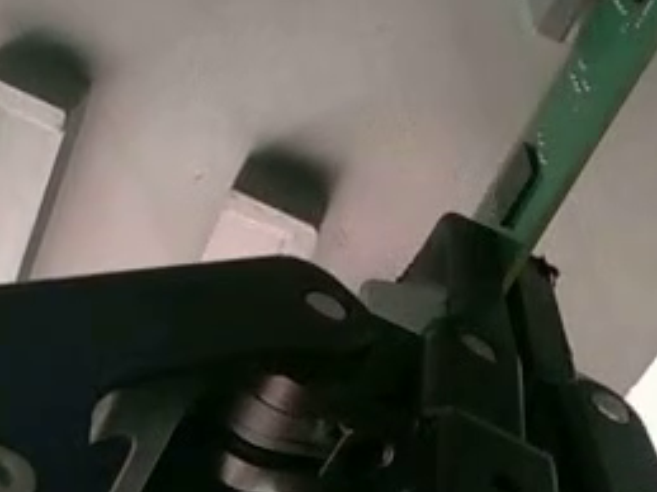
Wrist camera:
Input: Depth reading at point (336,178) (inches)? Roughly is fine. Number only.
Output: 7
Input: Next, the distance between point (310,282) and point (336,178). Give it in inches. Roughly is fine. Number only.
Output: 3
Input: Point (260,282) and point (173,110): which is further from the camera?
Output: point (173,110)
Input: depth of point (249,44)
Give it in inches. Roughly is fine. Number only.
Output: 7
Input: Compare the depth of point (310,282) and point (468,77); which is closer to the camera?
Output: point (310,282)
Input: Depth reading at point (74,123) (inches)? Roughly is fine. Number only.
Output: 7
Input: Please give distance of point (173,110) from point (260,282). Give it in inches. Roughly is fine. Number only.
Output: 3
Input: If you measured straight from point (468,77) to point (74,123) with a ruler, what would you get (inches)? Roughly is fine. Number only.
Output: 3
